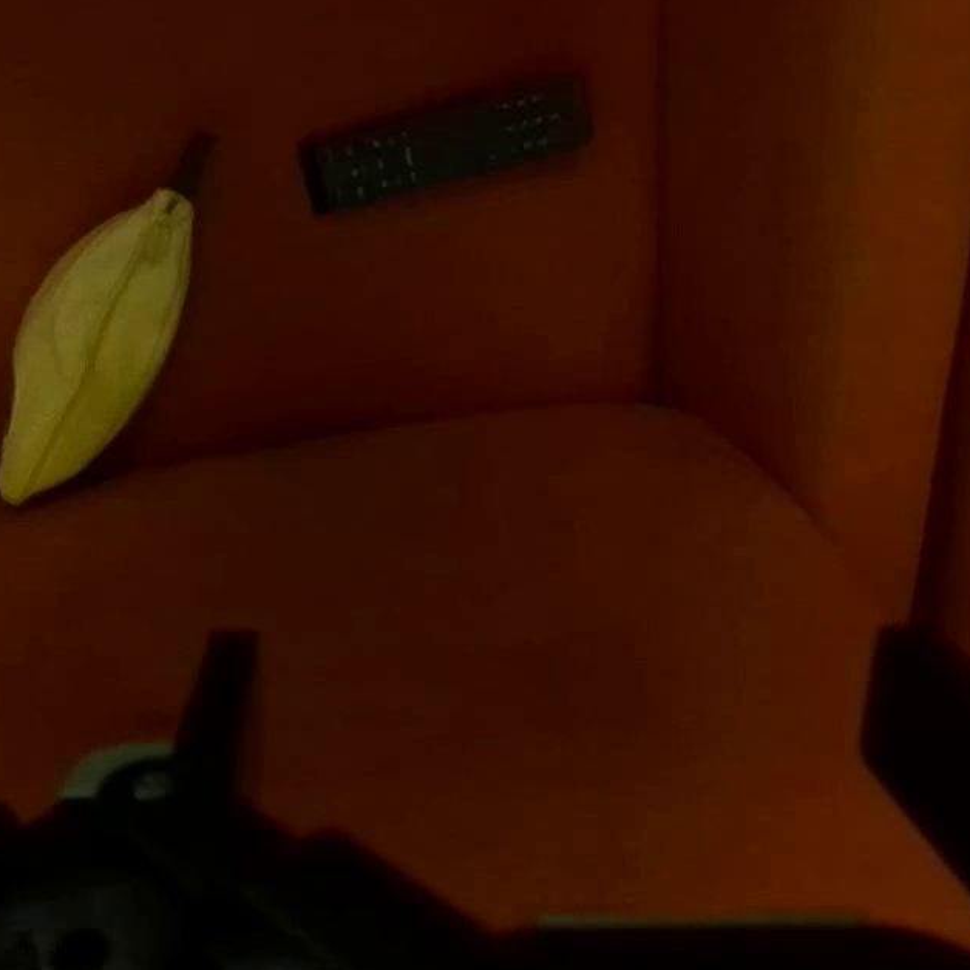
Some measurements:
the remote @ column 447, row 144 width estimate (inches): 1.8
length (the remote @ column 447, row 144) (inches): 7.2
